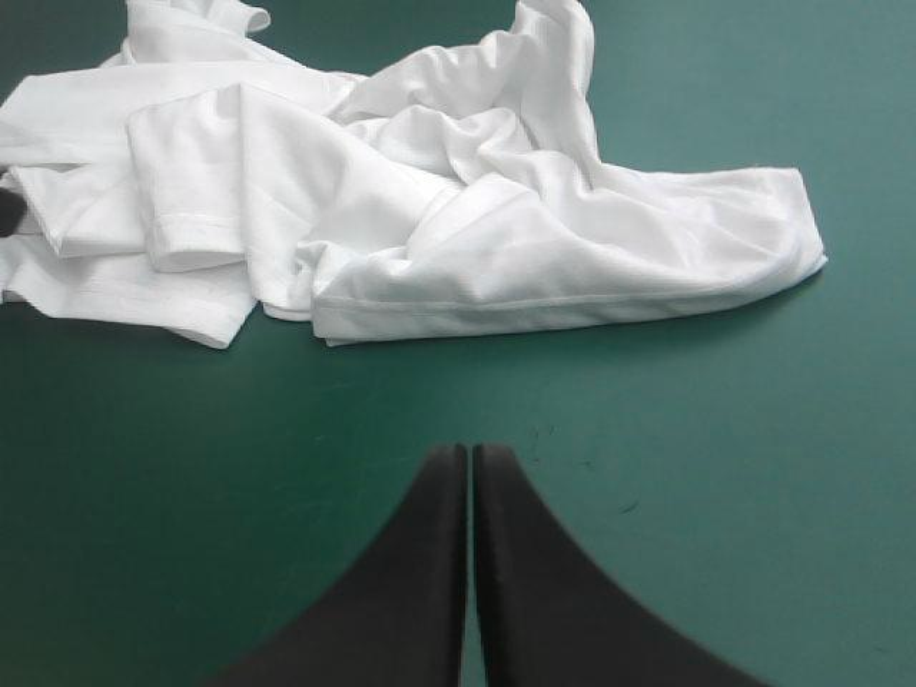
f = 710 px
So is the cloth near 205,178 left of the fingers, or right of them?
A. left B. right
A
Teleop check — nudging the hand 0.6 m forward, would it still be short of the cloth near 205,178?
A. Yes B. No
B
